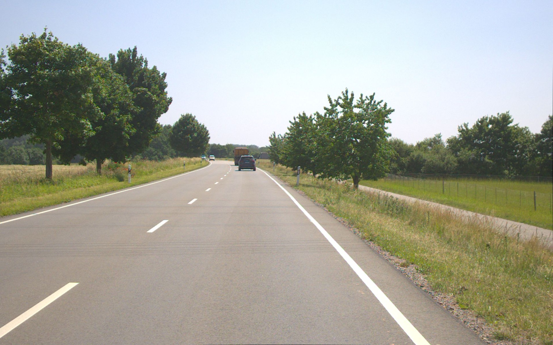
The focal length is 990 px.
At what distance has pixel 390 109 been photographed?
50773mm

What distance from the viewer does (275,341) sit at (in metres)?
8.10

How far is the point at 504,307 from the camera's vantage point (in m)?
10.3

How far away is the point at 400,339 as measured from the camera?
8340 millimetres

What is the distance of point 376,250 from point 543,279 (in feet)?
11.9

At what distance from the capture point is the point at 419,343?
803 cm

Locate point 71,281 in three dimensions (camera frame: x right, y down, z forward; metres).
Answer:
(-2.46, 1.35, 11.92)

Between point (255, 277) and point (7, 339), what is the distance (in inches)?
186

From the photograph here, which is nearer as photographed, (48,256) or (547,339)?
(547,339)

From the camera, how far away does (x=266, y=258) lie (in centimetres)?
1475

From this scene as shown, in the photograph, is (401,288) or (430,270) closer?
(401,288)

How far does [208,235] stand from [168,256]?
13.7ft

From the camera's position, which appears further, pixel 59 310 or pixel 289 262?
pixel 289 262

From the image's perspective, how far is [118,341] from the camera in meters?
8.10

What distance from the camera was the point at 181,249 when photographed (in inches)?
634

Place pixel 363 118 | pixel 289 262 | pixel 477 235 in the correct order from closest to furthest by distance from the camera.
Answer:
pixel 289 262 < pixel 477 235 < pixel 363 118

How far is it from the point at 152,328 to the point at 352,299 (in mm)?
2587

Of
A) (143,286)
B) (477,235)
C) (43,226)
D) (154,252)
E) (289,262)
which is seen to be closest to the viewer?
(143,286)

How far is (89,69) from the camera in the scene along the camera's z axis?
140 feet

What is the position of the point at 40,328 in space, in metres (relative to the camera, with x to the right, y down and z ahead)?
(-2.07, 1.40, 8.71)

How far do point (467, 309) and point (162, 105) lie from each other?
51.7m

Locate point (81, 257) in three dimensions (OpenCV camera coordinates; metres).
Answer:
(-2.87, 1.32, 14.70)

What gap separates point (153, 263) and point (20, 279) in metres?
2.25
